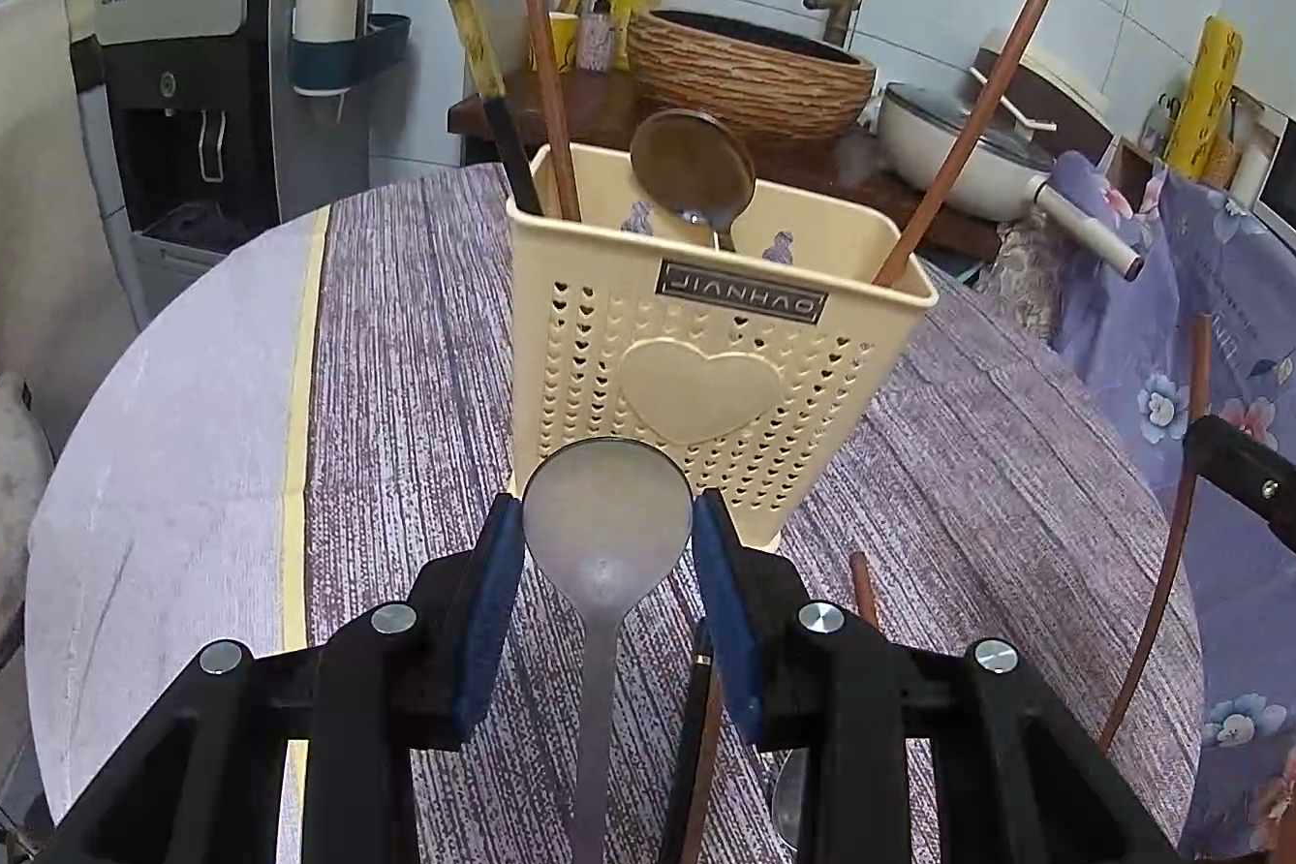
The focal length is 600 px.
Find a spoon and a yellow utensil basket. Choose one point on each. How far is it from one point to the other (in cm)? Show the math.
Spoon: pixel (691, 162), depth ≈ 20.5 cm
Yellow utensil basket: pixel (744, 363), depth ≈ 19.3 cm
Gap across the image ≈ 7.4 cm
Depth gap = 20.5 - 19.3 = 1.2 cm
Straight-line distance = √(gap across the image² + depth gap²) = √(7.4² + 1.2²) = 7.5 cm
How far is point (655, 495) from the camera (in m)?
0.12
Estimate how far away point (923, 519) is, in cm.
29.4
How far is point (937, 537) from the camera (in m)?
0.29
